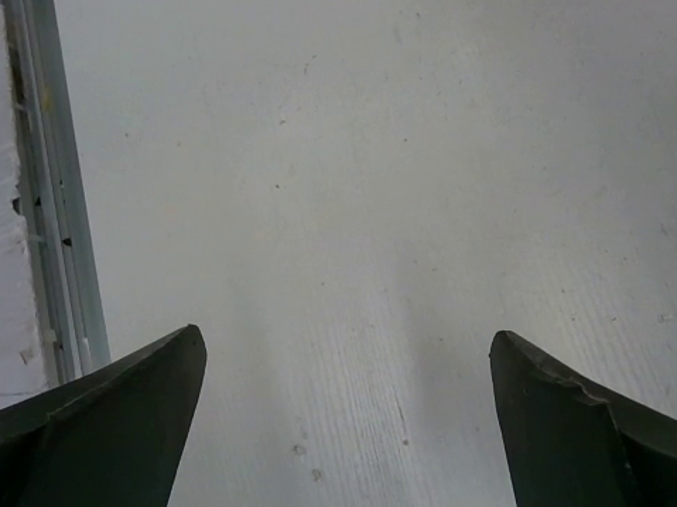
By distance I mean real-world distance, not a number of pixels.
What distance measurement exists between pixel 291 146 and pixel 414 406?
155mm

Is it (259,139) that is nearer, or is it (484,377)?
(484,377)

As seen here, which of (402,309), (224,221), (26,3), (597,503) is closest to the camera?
(597,503)

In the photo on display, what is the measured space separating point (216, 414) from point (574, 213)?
0.21 m

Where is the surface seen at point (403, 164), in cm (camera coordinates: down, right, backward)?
(-4.6, 3.4, -29.0)

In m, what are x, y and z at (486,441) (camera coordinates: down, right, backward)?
(0.088, 0.069, -0.250)

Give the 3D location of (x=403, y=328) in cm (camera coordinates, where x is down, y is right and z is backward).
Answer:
(3.7, 3.2, -27.3)

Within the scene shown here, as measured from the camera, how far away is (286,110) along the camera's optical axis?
0.32 metres

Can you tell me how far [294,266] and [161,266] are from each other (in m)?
0.08

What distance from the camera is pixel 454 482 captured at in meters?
0.25

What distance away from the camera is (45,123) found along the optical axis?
373mm

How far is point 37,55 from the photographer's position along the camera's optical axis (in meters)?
0.39

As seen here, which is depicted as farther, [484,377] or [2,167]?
[2,167]

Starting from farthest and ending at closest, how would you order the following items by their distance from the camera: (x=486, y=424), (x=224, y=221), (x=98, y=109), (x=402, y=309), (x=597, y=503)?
(x=98, y=109), (x=224, y=221), (x=402, y=309), (x=486, y=424), (x=597, y=503)

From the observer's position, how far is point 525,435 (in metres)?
0.12

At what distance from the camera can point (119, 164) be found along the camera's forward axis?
34.5 cm

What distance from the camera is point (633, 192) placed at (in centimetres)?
25.3

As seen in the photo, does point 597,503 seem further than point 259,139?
No

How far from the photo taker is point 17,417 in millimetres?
88

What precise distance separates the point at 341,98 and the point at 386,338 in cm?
13.4

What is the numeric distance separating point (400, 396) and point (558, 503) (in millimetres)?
173

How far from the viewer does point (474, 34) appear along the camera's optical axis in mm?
293

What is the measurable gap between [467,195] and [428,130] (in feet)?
0.14
